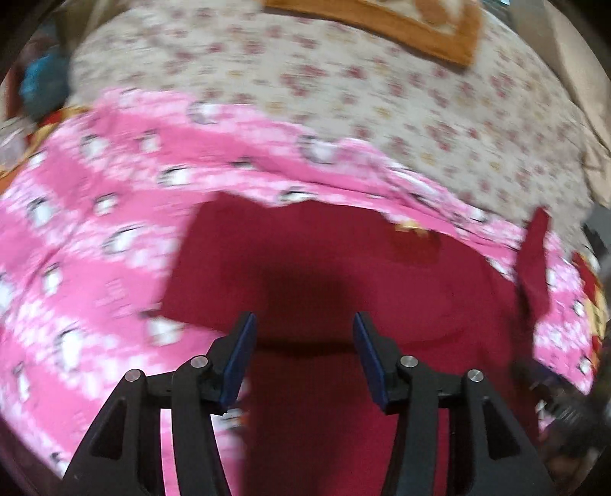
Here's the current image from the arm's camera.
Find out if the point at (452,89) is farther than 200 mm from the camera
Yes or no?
Yes
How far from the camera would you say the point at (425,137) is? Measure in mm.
320 mm
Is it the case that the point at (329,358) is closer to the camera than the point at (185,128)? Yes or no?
Yes
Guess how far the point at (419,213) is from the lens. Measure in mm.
346 mm
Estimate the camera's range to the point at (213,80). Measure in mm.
296 mm
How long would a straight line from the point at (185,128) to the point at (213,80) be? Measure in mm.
105 mm
